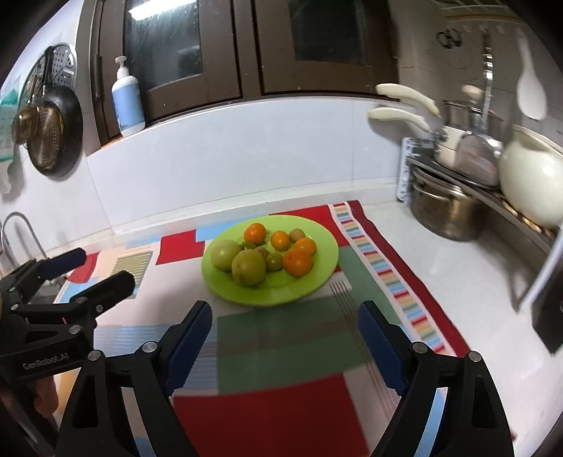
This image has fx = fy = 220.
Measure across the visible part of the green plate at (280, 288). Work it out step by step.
Real size ≈ 21.5 cm
Opposite edges: (202, 274), (338, 247)
Apparent size = sqrt((338 - 202)^2 + (274 - 247)^2) = 139 px
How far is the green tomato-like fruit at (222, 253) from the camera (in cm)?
34.5
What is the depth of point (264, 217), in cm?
43.3
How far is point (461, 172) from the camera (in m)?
0.280
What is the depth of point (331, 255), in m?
0.324
